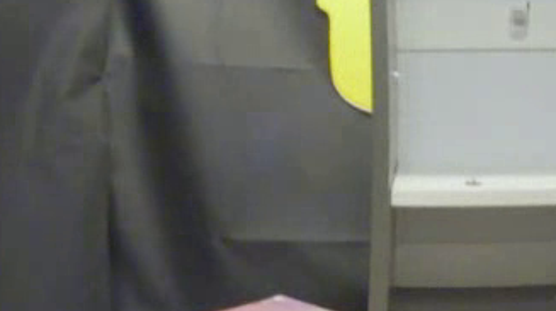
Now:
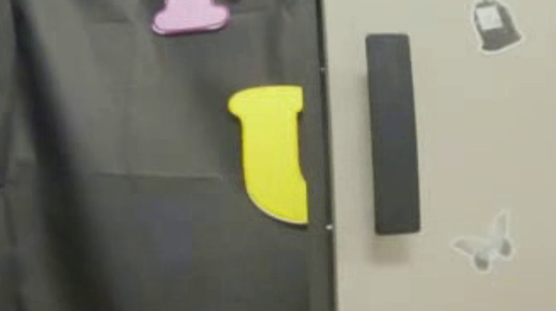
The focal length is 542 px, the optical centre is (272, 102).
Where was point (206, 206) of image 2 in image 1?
[293, 95]
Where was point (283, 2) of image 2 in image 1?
out of view
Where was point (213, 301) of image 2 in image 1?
[297, 188]
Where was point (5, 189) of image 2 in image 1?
[104, 82]
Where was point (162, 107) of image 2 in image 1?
[253, 4]
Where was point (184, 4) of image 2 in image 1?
out of view
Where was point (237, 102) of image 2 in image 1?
out of view
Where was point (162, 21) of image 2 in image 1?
out of view
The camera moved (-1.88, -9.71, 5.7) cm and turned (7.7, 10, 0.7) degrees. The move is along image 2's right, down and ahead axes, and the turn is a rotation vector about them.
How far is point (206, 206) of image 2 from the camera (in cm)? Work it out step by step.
In image 1: (293, 95)
Lens distortion: too large to triangulate
Depth: about 106.7 cm
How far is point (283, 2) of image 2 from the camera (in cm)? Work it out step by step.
In image 1: out of view, so can't triangulate
Depth: about 122.0 cm
